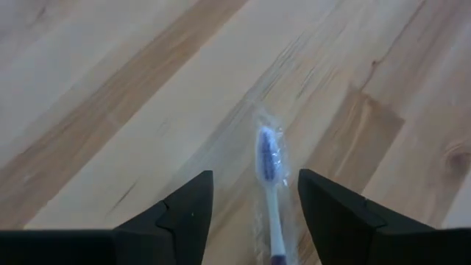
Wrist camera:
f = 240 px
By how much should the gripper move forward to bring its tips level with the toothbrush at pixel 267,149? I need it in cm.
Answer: 2.6 cm.
